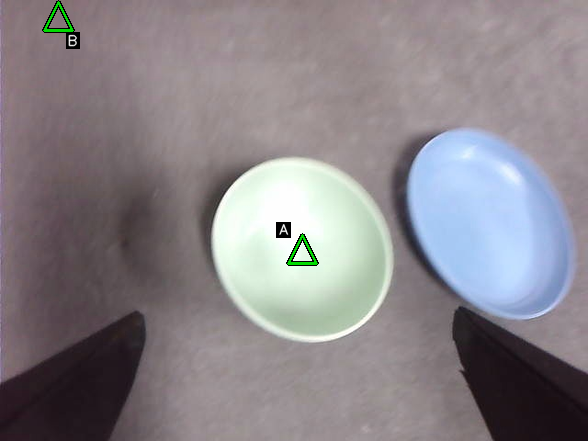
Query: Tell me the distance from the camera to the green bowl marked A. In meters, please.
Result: 0.351 metres
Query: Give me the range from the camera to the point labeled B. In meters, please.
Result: 0.357 metres
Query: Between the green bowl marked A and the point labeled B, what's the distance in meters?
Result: 0.289 metres
